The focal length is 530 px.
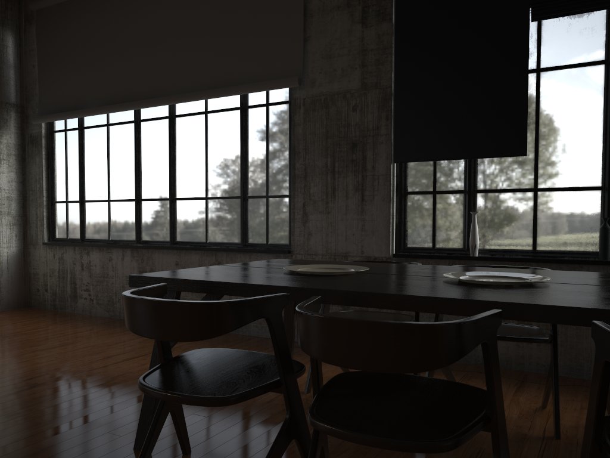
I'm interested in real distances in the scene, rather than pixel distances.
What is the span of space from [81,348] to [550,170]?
15.9ft

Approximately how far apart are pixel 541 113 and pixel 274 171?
9.10ft

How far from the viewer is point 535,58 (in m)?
4.61

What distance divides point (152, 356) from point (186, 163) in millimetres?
3975

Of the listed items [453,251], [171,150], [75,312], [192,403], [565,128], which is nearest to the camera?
[192,403]

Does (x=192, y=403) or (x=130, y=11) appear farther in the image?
(x=130, y=11)

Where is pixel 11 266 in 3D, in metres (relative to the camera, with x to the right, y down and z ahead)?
(-4.35, 0.30, 7.84)

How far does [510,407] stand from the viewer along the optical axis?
3.74 m

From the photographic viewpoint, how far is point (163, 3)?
6.47 meters

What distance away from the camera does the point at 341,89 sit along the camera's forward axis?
5412 millimetres

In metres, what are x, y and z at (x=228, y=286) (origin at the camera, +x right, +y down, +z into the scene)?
(-0.39, 0.20, 2.67)

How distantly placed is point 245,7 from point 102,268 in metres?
3.89

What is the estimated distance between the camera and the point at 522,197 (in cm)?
470

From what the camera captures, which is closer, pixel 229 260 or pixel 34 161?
pixel 229 260

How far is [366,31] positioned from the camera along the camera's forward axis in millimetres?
5256

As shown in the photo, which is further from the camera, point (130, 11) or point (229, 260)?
point (130, 11)

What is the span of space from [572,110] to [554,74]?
1.12 feet

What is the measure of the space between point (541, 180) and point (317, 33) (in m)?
2.70

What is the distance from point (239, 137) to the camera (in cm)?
618

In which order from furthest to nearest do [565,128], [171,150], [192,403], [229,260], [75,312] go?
[75,312] > [171,150] > [229,260] > [565,128] > [192,403]

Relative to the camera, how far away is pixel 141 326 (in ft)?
7.32

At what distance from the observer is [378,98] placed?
522 centimetres

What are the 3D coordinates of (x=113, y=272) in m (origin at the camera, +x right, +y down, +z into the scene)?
(-2.60, 0.36, 7.16)
